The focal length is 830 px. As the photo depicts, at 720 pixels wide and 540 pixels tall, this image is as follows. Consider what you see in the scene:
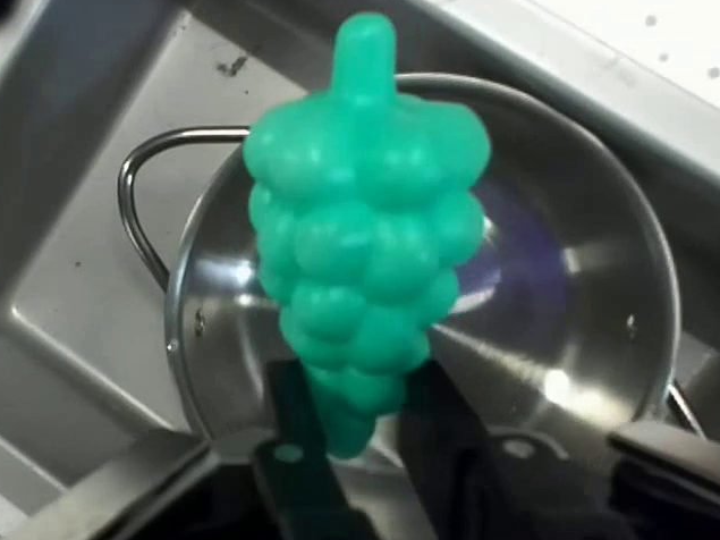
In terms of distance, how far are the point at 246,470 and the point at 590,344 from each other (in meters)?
0.13

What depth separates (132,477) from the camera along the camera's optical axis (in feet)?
0.37

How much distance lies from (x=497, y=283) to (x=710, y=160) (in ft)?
0.18

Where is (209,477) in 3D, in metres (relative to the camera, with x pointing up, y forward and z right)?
(-0.029, 0.115, -0.021)

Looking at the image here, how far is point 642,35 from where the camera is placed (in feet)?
0.75

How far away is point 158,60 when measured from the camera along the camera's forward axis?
28.7cm

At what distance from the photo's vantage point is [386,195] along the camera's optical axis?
5.62 inches

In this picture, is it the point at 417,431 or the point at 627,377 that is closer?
the point at 417,431

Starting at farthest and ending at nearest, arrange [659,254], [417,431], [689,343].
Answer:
[689,343] > [659,254] > [417,431]

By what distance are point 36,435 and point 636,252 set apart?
0.18 meters

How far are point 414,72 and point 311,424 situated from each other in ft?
0.45

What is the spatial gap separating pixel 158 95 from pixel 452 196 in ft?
0.56

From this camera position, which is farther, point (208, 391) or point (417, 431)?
point (208, 391)

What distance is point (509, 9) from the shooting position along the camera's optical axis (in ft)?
0.72

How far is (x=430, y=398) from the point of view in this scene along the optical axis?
0.478ft

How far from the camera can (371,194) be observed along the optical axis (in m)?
0.14

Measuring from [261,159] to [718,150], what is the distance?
4.84 inches

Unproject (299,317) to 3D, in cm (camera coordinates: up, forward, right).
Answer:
(-0.9, 15.1, -1.1)

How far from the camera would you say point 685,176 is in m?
0.22

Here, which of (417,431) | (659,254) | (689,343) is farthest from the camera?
(689,343)

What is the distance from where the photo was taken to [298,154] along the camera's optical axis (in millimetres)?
142

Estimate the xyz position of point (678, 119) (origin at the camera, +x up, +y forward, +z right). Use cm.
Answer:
(3.5, 21.7, 7.5)

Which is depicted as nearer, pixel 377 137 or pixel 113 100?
pixel 377 137
